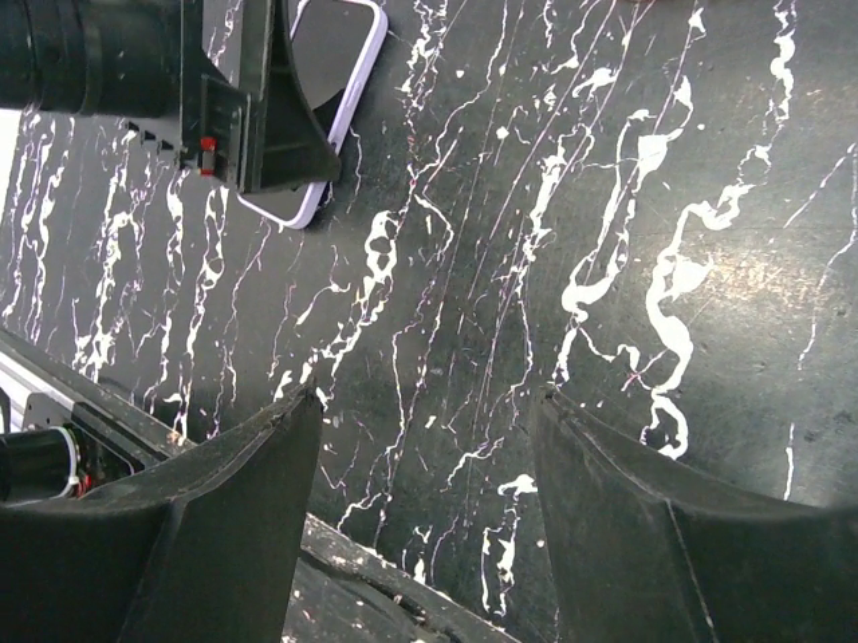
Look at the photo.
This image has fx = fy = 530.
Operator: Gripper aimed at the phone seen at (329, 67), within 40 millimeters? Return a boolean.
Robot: False
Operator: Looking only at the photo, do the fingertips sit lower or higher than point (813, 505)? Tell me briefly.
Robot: The fingertips are higher in the photo.
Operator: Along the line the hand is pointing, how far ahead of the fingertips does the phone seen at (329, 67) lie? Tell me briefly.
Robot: 278 millimeters ahead.
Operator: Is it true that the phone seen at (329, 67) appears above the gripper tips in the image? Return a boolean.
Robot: True.
